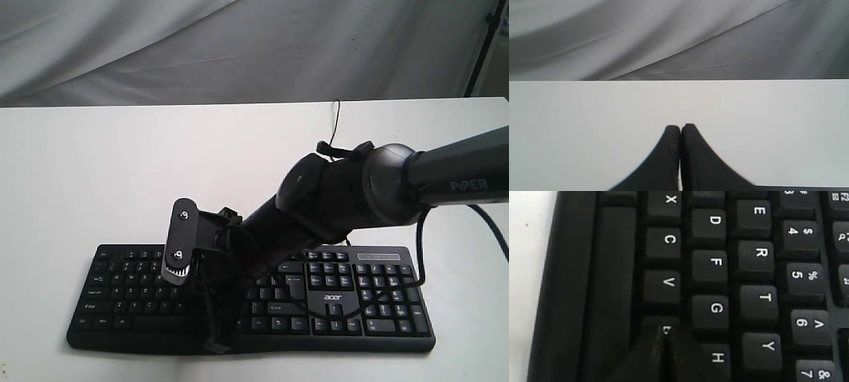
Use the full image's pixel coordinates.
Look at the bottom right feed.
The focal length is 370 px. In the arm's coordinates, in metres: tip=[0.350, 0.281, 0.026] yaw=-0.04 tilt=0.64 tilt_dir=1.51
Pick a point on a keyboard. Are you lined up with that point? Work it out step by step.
Keyboard: at (714, 224)
Where the gripper would land, going straight down: (663, 370)
Offset right in the image ≈ 0.021 m
Offset up in the image ≈ 0.059 m
Image right, in the arm's axes = (cos(yaw), sin(yaw)) = (cos(-0.04), sin(-0.04)) = (0.999, -0.040)
Image up, in the arm's axes = (-sin(yaw), cos(yaw)) = (0.040, 0.999)
Move = offset right × image right + offset up × image up = 0.021 × (0.999, -0.040) + 0.059 × (0.040, 0.999) = (0.023, 0.058) m
Goal = tip + move = (0.350, 0.281) + (0.023, 0.058) = (0.373, 0.339) m
Length of the move = √(0.023² + 0.058²) = 0.062 m
Lined up (within 0.02 m)? 0.062 ≥ 0.02, so no
